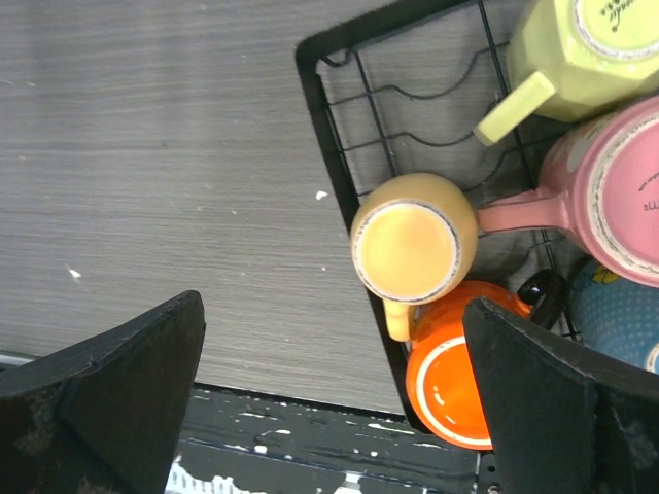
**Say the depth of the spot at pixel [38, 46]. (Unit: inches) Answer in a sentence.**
The camera is separated from the spot at pixel [38, 46] by 16.7 inches.

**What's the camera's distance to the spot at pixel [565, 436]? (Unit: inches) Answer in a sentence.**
The spot at pixel [565, 436] lies at roughly 3.2 inches from the camera.

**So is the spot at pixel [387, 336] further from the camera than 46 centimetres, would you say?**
nope

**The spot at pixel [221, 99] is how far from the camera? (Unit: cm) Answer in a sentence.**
From the lens, the spot at pixel [221, 99] is about 38.4 centimetres away.

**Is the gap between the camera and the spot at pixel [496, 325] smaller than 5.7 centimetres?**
nope

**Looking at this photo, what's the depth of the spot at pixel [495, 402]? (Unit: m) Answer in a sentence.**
The distance between the lens and the spot at pixel [495, 402] is 0.118 metres.

